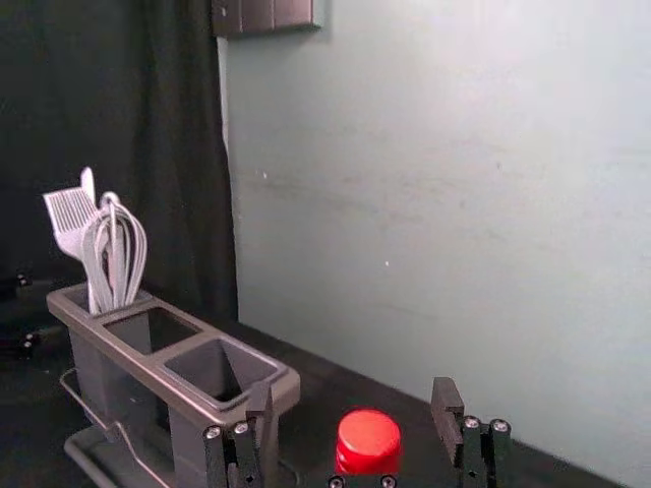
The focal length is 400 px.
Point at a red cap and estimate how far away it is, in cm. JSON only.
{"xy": [369, 436], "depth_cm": 18.5}
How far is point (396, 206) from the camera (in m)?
0.754
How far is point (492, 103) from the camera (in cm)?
61.9
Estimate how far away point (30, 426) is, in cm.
40.2
